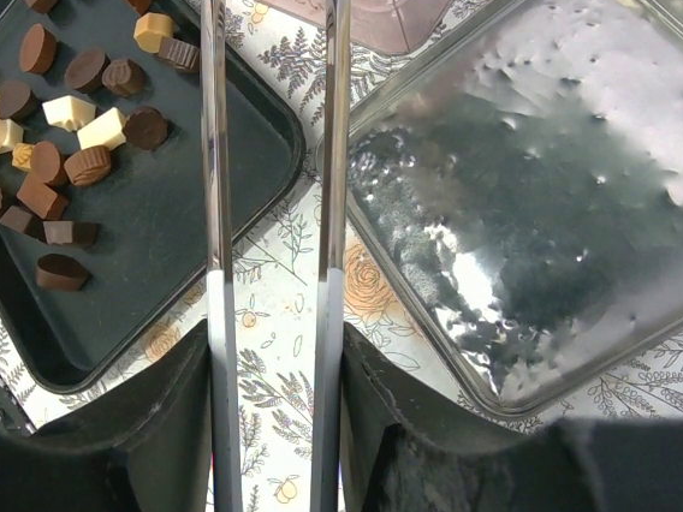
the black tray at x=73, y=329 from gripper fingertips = 0.26 m
